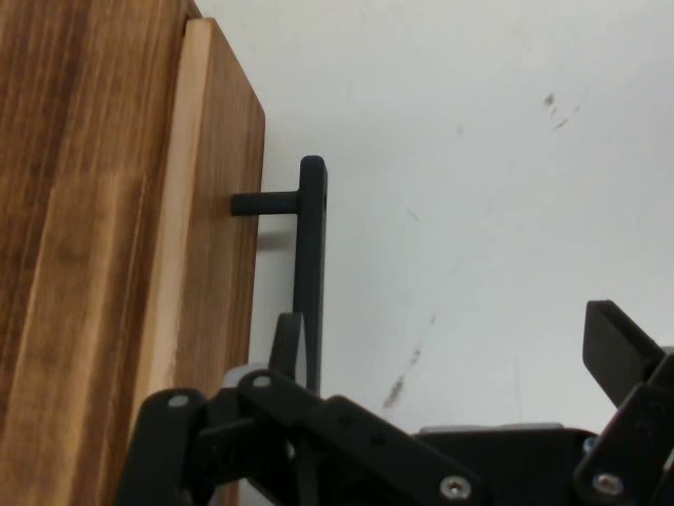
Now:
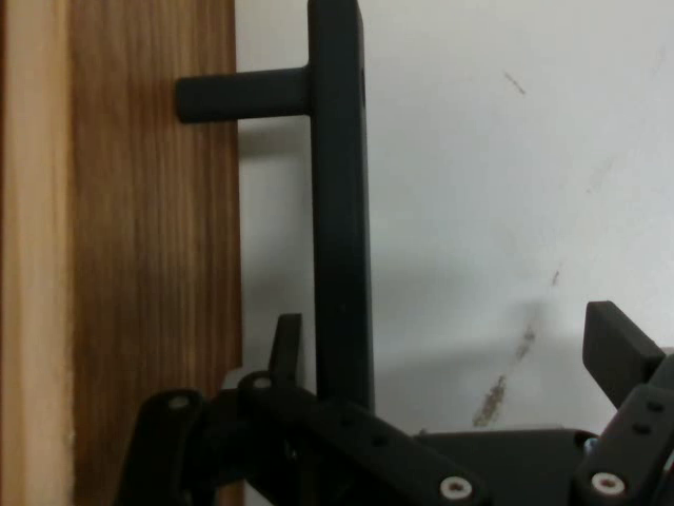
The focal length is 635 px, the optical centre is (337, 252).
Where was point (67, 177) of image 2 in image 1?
[189, 222]
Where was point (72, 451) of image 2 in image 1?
[177, 339]
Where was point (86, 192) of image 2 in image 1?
[194, 230]
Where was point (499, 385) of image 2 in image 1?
[400, 381]
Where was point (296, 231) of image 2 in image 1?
[286, 290]
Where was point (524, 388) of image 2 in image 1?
[413, 382]
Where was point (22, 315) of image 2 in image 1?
[162, 278]
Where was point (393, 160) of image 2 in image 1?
[344, 252]
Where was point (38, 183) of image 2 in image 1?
[176, 223]
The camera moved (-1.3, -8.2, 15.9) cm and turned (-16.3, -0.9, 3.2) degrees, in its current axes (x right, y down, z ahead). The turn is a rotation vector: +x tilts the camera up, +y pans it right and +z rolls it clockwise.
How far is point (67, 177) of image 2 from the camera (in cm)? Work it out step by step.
Match in image 1: (189, 222)
Lens distortion: small
Without the rotation = (189, 222) rotated by (16.3, 0.9, -3.2) degrees = (185, 43)
Disparity in y = 43 − 177 = -134 px
Pixels from centre = 43 − 252 = -209 px
Depth = (focal length × move down − pixels from centre × move ahead) / disparity = (635 × (-8.2) − (-209) × 15.9) / (-134) = (-5207 − (-3323.1)) / (-134) = -1883.9 / (-134) = 14.1 cm
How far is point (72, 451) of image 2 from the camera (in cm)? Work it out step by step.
Match in image 1: (177, 339)
Lens distortion: small
Without the rotation = (177, 339) rotated by (16.3, 0.9, -3.2) degrees = (188, 166)
Disparity in y = 166 − 451 = -285 px
Pixels from centre = 166 − 252 = -86 px
Depth = (focal length × move down − pixels from centre × move ahead) / disparity = (635 × (-8.2) − (-86) × 15.9) / (-285) = (-5207 − (-1367.4)) / (-285) = -3839.6 / (-285) = 13.5 cm
